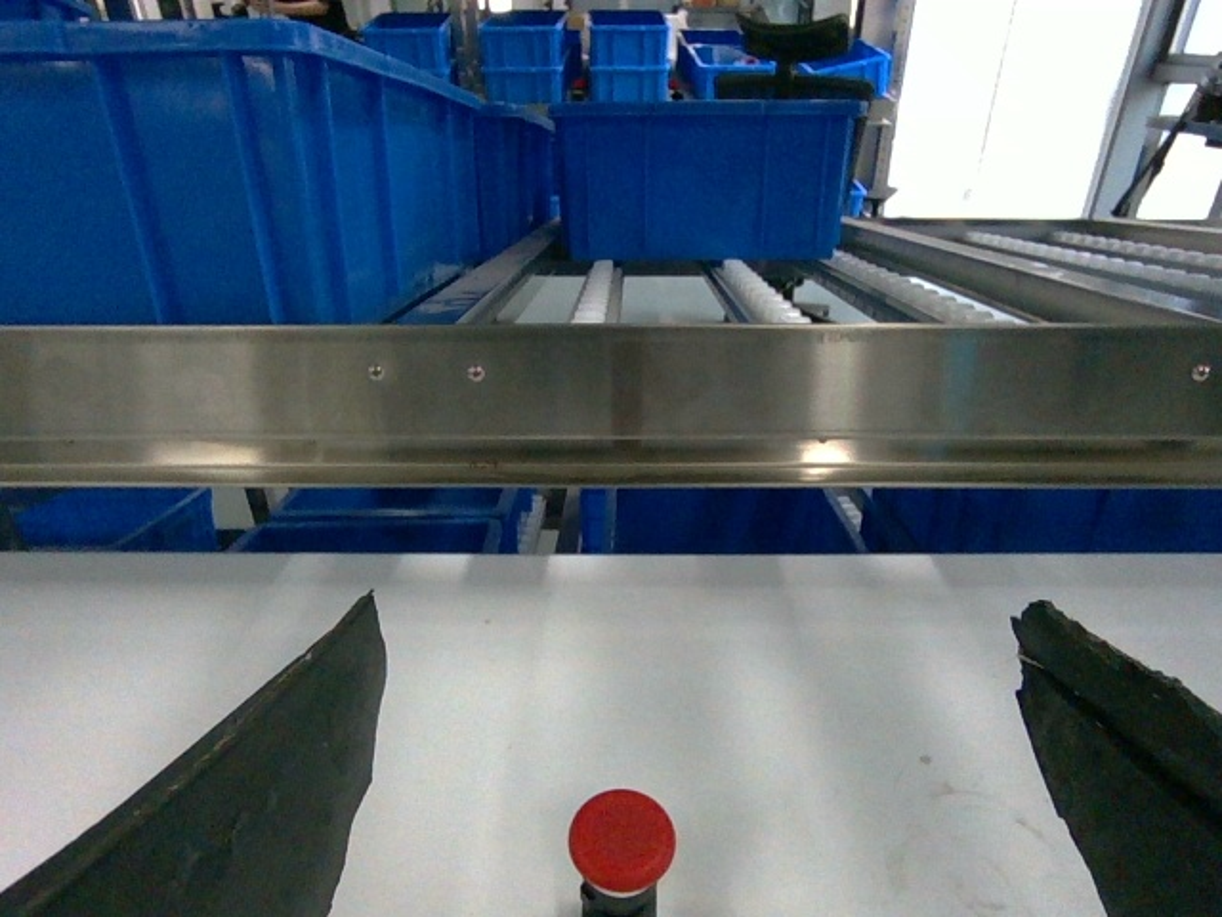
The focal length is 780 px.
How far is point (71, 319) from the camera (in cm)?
44.7
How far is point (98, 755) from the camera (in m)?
0.394
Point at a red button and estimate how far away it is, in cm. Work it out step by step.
Location: (621, 841)
Opposite edges: (569, 853), (674, 853)
Size in pixels = 674 − 569 = 105 px
Real size ≈ 3.7 cm
Distance = focal length × real size / size in pixels = 780 × 3.7 / 105 = 27.5 cm
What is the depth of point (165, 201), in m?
0.410
